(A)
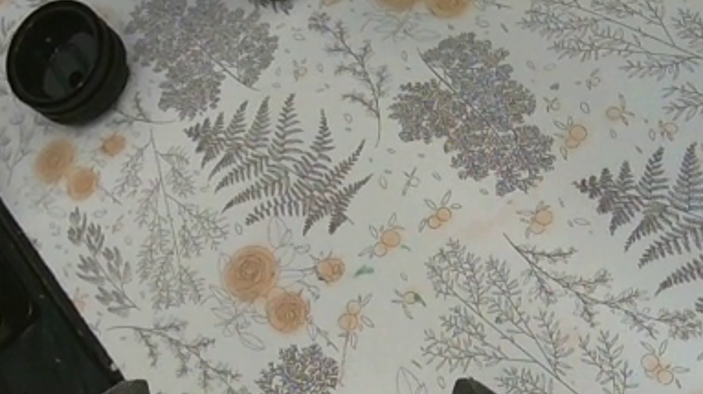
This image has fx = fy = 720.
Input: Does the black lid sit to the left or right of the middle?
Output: left
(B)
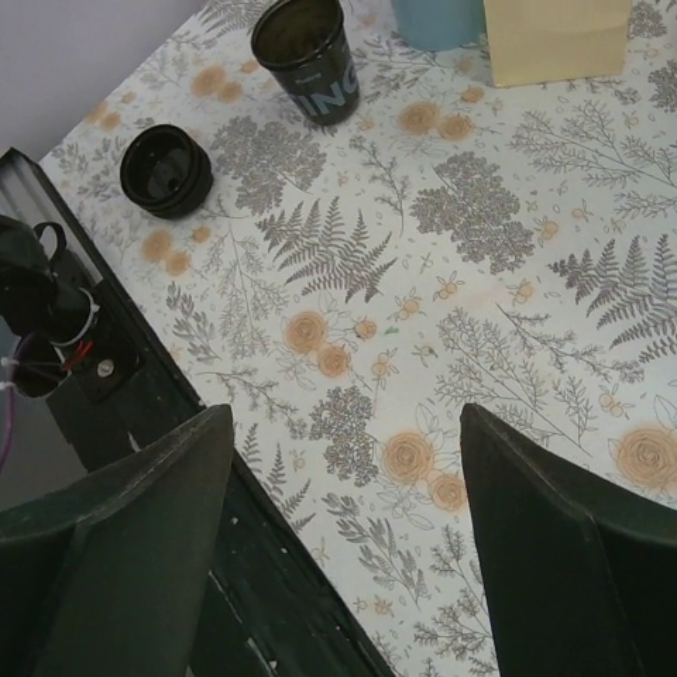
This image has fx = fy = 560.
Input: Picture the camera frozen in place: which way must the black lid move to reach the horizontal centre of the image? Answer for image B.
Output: right
